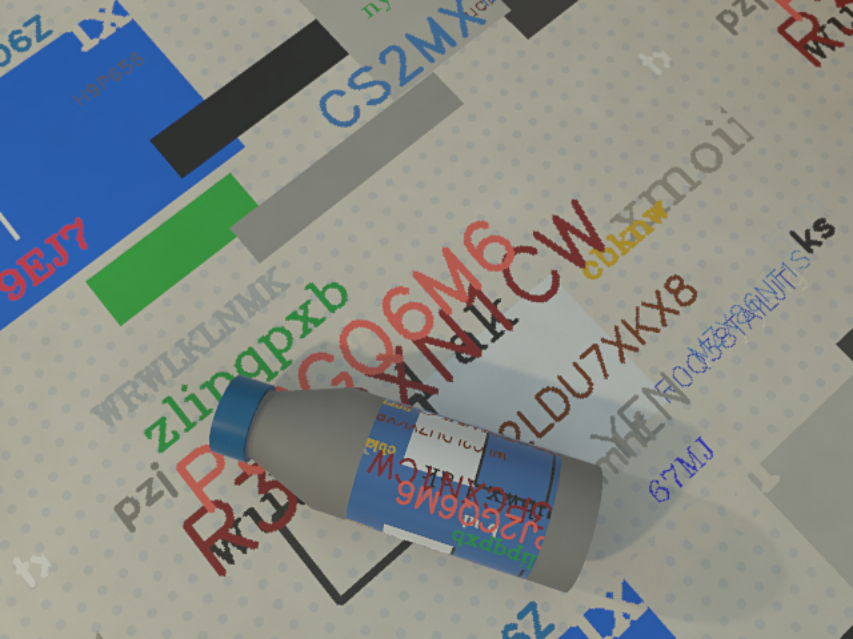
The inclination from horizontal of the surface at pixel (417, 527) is 50 degrees.
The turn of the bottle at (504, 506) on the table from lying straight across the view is 18 degrees.
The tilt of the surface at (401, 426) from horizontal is 35 degrees.
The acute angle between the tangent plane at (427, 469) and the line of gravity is 85 degrees.
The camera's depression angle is 76 degrees.
